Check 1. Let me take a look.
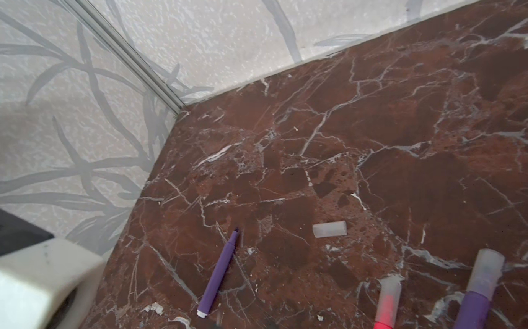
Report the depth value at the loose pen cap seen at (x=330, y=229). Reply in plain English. 31 cm from the camera.
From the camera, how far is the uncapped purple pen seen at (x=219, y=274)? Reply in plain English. 35 cm, roughly.
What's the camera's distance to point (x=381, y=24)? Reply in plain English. Its depth is about 49 cm.
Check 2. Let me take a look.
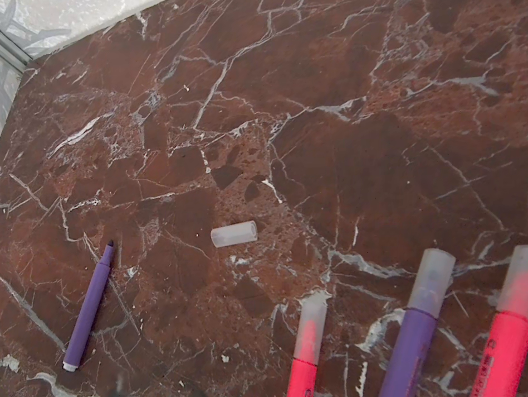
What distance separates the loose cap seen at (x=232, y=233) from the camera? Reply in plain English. Around 32 cm.
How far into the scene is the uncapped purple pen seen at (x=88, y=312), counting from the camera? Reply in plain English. The uncapped purple pen seen at (x=88, y=312) sits about 34 cm away.
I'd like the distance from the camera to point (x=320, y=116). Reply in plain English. It's 35 cm away.
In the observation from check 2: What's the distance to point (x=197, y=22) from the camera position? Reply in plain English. The depth is 46 cm.
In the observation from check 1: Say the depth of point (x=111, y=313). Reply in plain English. About 43 cm.
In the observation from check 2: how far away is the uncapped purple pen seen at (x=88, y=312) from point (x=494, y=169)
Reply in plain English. Best guess: 33 cm.
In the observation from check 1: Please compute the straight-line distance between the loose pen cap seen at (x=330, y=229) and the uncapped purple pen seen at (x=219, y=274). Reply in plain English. Best guess: 16 cm.
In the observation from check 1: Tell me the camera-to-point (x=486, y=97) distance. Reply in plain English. I'd say 31 cm.
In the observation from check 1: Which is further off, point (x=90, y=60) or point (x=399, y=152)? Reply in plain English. I think point (x=90, y=60).
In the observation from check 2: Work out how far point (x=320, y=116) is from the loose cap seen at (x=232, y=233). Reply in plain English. Close to 12 cm.
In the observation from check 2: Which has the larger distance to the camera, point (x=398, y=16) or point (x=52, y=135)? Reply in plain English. Point (x=52, y=135).
